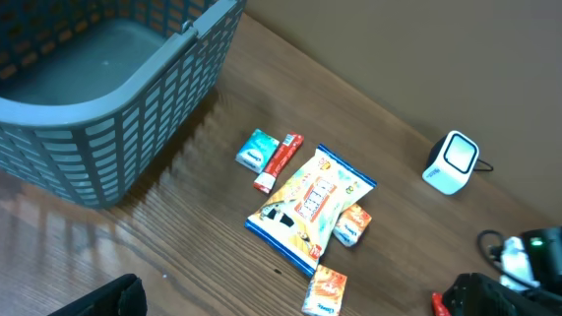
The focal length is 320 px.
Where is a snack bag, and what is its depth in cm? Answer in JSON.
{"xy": [294, 221], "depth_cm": 53.8}
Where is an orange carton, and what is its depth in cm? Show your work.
Location: (327, 286)
Edges: (308, 288), (342, 298)
Size in the image = sqrt((342 - 308)^2 + (298 - 288)^2) = 35 px
True size ≈ 5.6 cm
Depth = focal length * true size / size in the image = 320 * 5.6 / 35 = 51.2 cm
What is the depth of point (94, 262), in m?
0.424
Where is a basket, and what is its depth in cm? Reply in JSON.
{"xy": [105, 65], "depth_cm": 54.7}
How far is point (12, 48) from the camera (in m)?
0.440
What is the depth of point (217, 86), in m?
0.651
